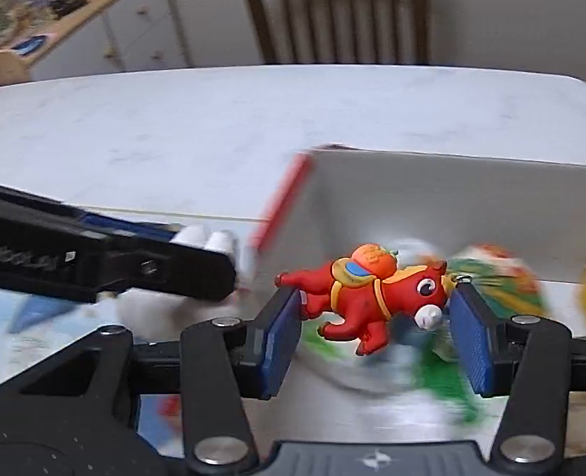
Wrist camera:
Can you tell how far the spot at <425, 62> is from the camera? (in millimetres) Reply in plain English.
Relative to the camera, the spot at <425, 62> sits at a depth of 1179 millimetres.
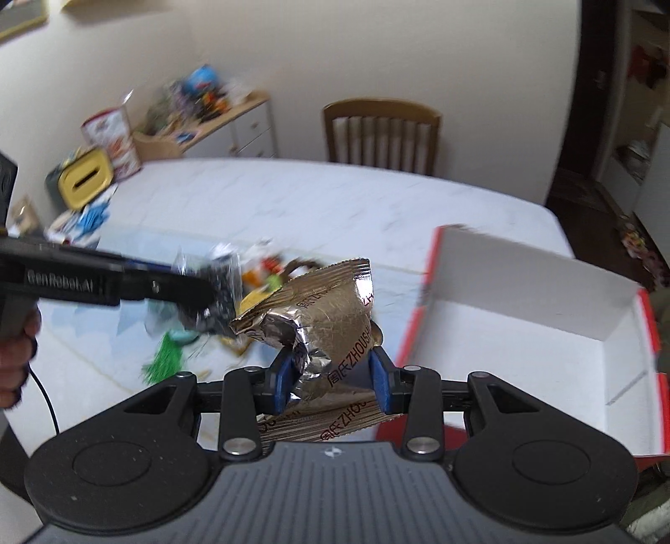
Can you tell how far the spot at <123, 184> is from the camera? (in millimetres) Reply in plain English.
Relative to the camera, the spot at <123, 184> sits at a depth of 766 millimetres.
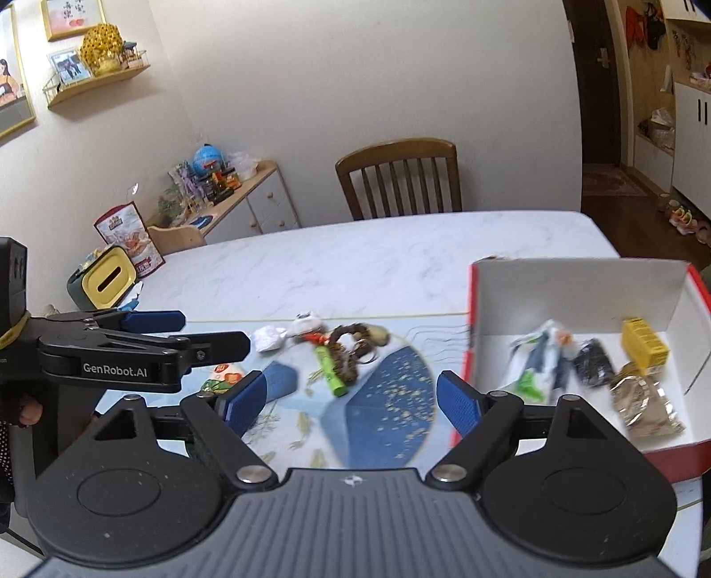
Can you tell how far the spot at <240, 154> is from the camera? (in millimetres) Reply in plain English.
Relative to the camera, the spot at <240, 154> sits at a depth of 1292 millimetres.
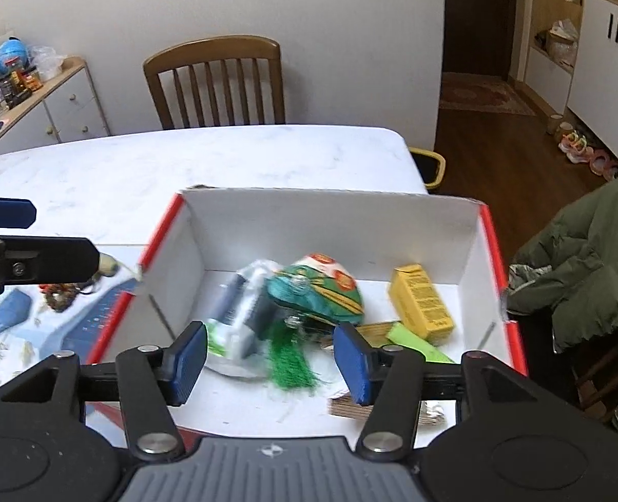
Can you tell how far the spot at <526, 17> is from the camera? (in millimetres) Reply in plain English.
Relative to the camera, the spot at <526, 17> sits at a depth of 2125 millimetres.
